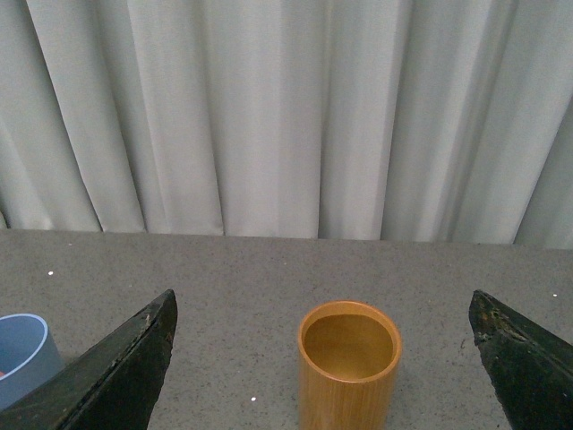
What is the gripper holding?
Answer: Nothing
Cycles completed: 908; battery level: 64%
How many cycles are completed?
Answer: 908 cycles
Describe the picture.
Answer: Two dark gripper fingers are open around an orange-brown cup on a speckled grey surface, with a light blue cup at the left edge and a pale grey curtain behind.
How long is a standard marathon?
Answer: A standard marathon is about 42.2 kilometres long.
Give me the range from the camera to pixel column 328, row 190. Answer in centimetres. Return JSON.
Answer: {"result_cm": 62.7}
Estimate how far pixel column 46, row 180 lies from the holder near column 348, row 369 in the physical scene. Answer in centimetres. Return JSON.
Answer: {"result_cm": 57.7}
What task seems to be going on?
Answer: Possibly reaching for a cup
